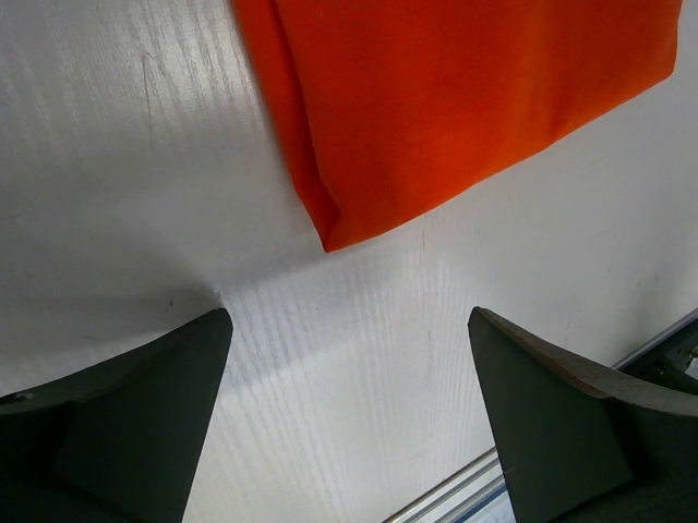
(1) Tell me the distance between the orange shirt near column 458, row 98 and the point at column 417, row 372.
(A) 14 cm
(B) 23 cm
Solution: A
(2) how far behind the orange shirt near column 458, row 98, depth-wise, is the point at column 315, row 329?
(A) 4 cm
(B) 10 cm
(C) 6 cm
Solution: A
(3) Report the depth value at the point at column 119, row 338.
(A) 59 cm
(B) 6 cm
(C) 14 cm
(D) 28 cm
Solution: C
